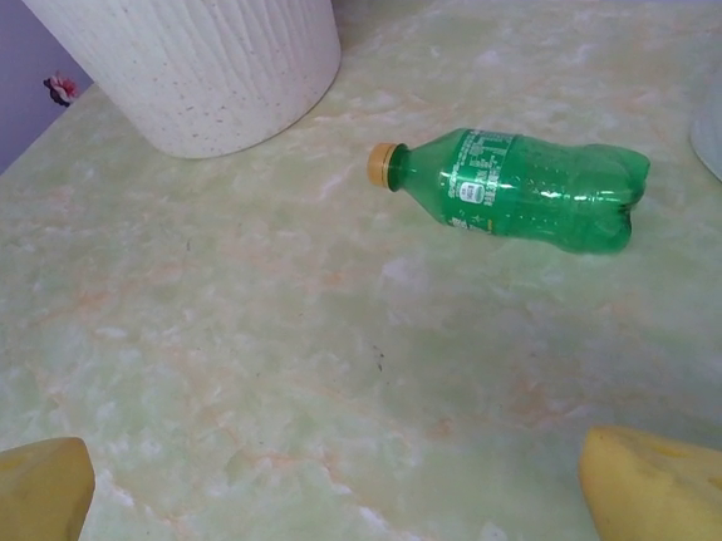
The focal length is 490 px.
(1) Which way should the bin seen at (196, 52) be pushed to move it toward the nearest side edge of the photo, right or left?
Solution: left
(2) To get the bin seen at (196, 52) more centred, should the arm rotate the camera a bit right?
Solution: no
